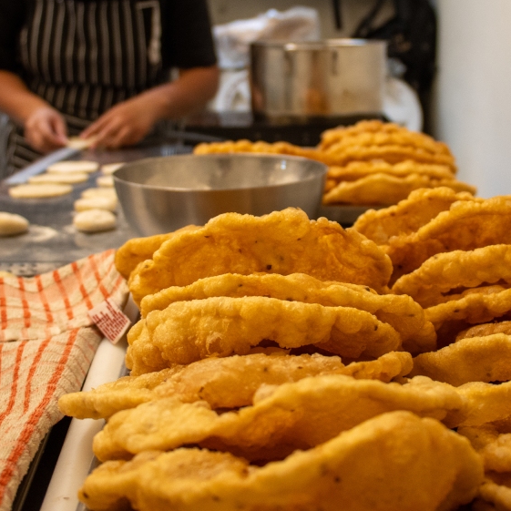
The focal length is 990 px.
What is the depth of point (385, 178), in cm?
125.7
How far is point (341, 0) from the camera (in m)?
3.314
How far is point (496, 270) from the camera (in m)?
0.914
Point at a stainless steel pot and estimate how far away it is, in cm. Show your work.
Pixel: (215, 189)
Edge pixels: (118, 195), (322, 180)
Span in the image = sqrt((322 - 118)^2 + (195 - 180)^2) = 205 px
Real span ≈ 24.3 cm
Depth = focal length * real span / span in the image = 990 * 24.3 / 205 = 117.4 cm
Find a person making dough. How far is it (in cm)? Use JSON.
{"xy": [90, 11], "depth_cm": 213.0}
